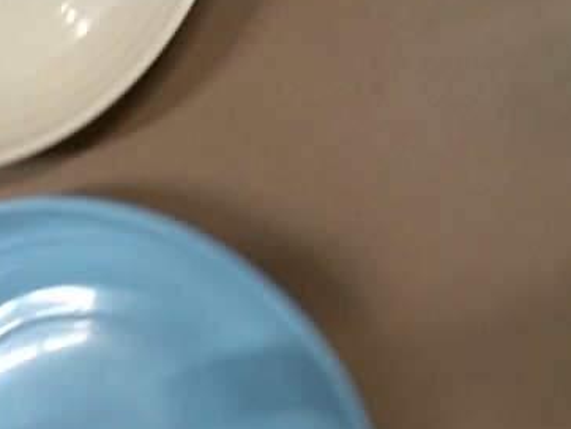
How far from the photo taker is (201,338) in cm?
19.6

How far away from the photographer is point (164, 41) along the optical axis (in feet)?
0.569

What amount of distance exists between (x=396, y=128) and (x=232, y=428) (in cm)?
10.9

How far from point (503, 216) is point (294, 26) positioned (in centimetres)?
8.6

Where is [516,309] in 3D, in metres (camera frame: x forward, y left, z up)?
(0.193, -0.070, -0.029)

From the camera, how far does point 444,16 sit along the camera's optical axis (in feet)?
0.627

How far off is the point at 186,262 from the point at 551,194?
0.362 feet

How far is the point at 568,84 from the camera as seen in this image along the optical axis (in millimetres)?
189

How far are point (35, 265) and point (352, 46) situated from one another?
12.4 centimetres

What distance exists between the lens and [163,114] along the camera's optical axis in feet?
0.654

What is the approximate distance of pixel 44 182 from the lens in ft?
0.669

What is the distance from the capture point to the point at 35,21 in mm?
199

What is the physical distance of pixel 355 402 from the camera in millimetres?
171

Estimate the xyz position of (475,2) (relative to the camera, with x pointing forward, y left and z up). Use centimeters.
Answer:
(19.0, -5.5, 6.2)

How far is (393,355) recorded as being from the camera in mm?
197

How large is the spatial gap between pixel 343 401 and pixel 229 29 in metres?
0.119

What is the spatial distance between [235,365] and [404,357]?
5.4 cm

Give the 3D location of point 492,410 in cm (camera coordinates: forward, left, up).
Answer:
(19.5, -6.5, -6.2)
